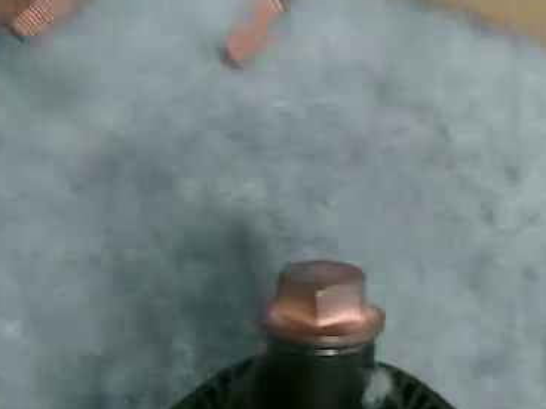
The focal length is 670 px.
how far away is the spot at pixel <377, 160> from the spot at pixel <359, 36>
A) 3.8 cm
B) 5.8 cm
C) 2.6 cm

B

Give me the difference in range between the spot at pixel <377, 160> and the spot at pixel <502, 344>, the first being farther.
A) 15.5 cm
B) 7.8 cm
C) 3.9 cm

C

Estimate depth: the spot at pixel <300, 17>.
A) 25.5 cm
B) 42.5 cm

A

Tell me the distance from the viewpoint to the spot at pixel <166, 246>.
A) 40.0 cm
B) 79.3 cm
C) 20.1 cm

C

Tell me the distance from the camera to the spot at pixel <144, 27>.
A) 14.7 cm
B) 8.4 cm
C) 44.5 cm
D) 25.6 cm

D

